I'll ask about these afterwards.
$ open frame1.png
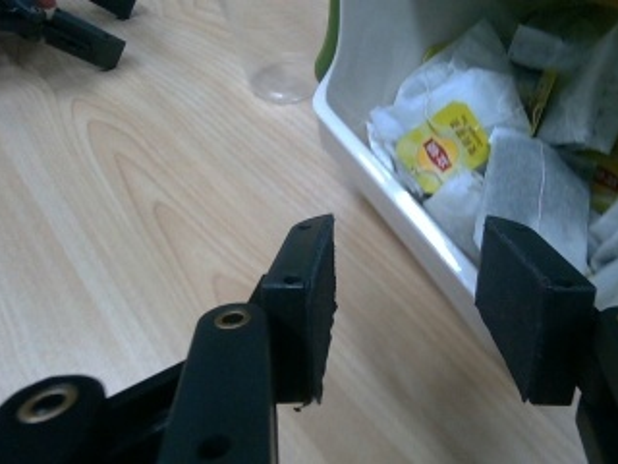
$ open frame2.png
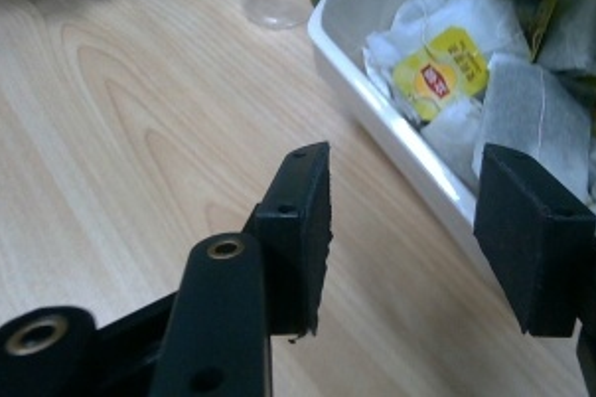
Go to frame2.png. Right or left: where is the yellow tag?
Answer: Right
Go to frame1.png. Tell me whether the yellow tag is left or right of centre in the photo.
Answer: Right
